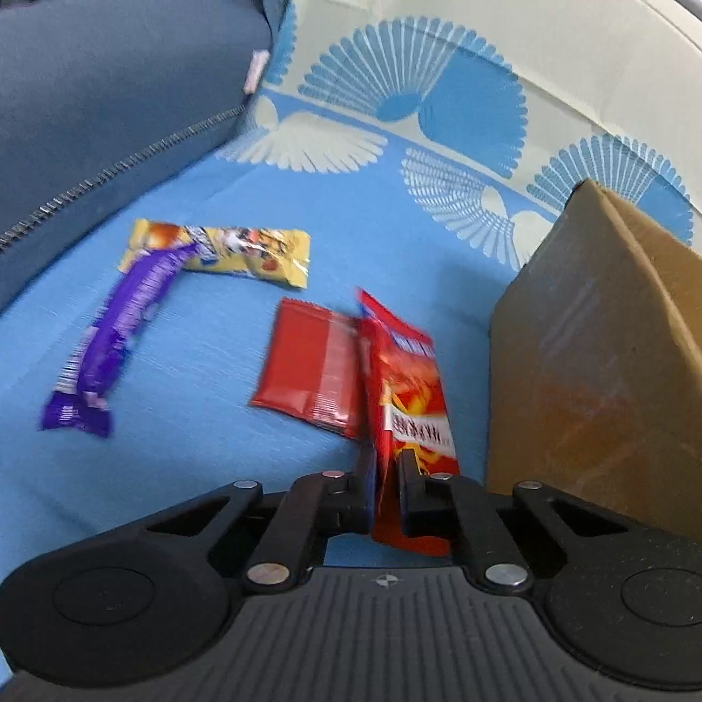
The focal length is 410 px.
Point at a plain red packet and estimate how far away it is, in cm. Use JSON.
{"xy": [311, 372], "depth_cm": 20.3}
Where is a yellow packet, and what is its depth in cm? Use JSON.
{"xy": [251, 253], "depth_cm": 22.6}
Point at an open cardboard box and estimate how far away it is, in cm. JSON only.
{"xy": [618, 378], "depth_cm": 13.0}
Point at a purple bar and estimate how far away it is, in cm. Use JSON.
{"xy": [117, 335], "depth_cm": 15.3}
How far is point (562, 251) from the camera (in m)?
0.216
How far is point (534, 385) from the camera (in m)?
0.197
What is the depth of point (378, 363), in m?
0.190
